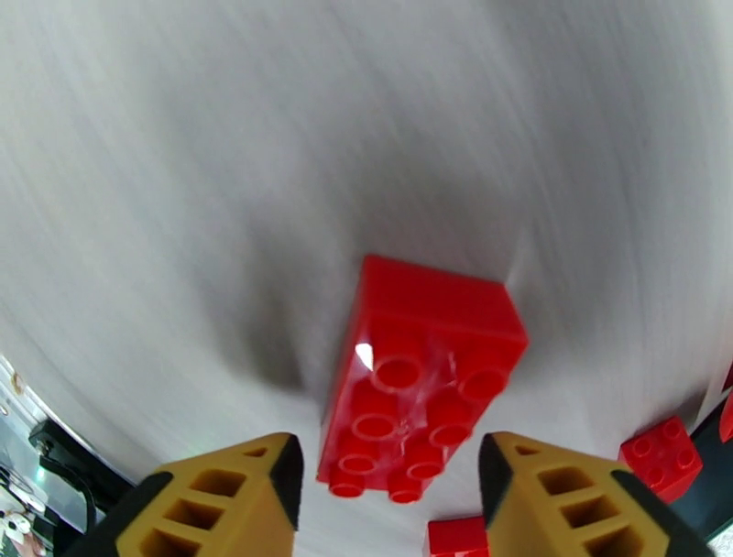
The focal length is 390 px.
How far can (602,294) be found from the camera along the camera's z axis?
8.5cm

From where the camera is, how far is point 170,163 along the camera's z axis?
6.8 centimetres

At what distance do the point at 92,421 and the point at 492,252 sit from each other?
0.17 m

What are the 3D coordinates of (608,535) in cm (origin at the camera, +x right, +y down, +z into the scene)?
(4.0, 4.6, 4.4)

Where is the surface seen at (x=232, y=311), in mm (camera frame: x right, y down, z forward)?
(-35, 10, 87)

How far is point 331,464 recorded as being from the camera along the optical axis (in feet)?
0.29

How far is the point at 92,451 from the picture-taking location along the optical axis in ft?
0.44

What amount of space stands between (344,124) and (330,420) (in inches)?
2.49

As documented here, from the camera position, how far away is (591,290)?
8.5 cm

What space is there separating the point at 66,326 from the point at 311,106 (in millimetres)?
105

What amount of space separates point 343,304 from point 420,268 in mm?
19

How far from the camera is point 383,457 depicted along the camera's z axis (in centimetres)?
8.6

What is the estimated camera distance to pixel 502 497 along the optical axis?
71 mm

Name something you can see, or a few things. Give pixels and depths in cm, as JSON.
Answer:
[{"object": "red brick", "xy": [421, 386], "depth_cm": 7.4}]

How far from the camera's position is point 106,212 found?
72 mm
